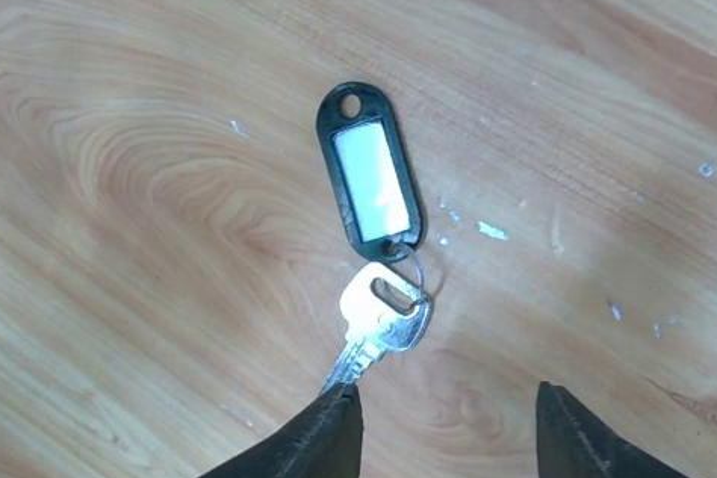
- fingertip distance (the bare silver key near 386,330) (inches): 1.6
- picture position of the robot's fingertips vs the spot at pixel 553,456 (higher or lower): higher
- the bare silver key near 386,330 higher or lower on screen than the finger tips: higher
